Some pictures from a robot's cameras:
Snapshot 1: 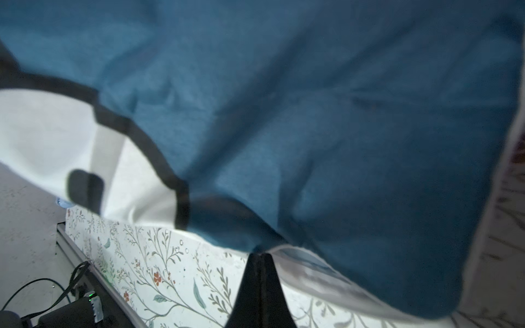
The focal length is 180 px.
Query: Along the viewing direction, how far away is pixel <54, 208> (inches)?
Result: About 19 in.
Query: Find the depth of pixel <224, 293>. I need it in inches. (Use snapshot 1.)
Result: About 7 in.
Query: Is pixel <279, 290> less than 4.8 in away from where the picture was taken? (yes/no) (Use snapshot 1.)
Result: Yes.
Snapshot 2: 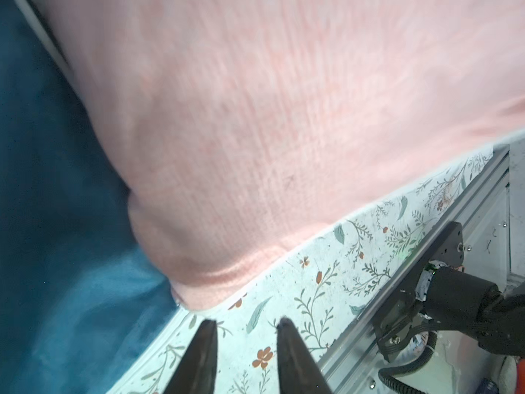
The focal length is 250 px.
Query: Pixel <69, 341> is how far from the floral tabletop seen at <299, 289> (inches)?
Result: About 6 in.
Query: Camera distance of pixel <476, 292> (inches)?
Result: About 11 in.
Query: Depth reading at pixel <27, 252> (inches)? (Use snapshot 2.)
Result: About 4 in.
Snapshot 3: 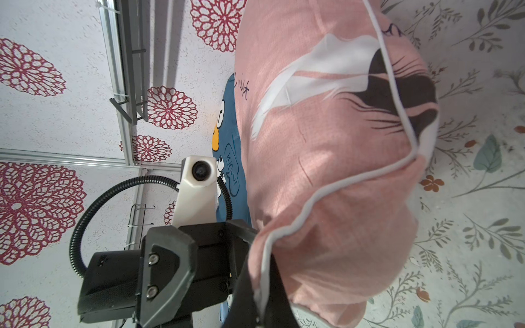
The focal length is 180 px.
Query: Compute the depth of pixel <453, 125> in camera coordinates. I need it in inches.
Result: About 8 in.
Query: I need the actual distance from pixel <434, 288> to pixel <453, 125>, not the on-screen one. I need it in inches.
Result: About 6 in.
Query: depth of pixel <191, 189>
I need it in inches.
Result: About 8 in.
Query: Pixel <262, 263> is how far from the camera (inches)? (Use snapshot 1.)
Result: About 3 in.
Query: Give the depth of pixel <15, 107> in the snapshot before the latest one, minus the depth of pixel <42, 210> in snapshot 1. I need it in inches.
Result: -14 in.
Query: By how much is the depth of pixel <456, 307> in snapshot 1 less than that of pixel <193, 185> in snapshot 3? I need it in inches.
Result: 4 in.
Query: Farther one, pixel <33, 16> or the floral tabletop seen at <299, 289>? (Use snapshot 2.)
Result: The floral tabletop seen at <299, 289>.
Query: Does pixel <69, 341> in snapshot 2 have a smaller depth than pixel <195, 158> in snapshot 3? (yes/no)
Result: Yes.
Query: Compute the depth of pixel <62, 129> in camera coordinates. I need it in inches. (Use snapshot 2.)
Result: About 4 in.
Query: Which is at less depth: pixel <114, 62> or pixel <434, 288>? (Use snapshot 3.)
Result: Pixel <434, 288>.
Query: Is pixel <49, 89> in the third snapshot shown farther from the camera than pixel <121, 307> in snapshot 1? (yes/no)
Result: Yes.
